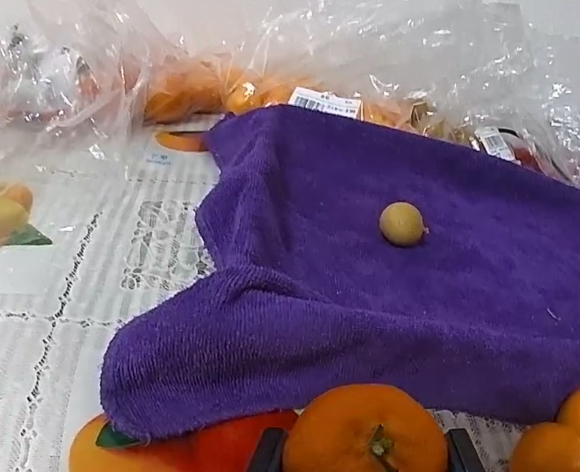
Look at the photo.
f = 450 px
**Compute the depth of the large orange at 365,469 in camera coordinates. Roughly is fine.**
Roughly 87 millimeters.

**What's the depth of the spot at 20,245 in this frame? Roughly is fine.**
Roughly 200 millimeters.

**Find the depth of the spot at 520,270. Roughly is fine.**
Roughly 253 millimeters.

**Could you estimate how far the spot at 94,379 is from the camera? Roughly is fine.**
Roughly 147 millimeters.

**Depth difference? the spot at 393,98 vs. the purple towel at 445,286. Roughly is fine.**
Roughly 152 millimeters.

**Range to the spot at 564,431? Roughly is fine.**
Roughly 129 millimeters.

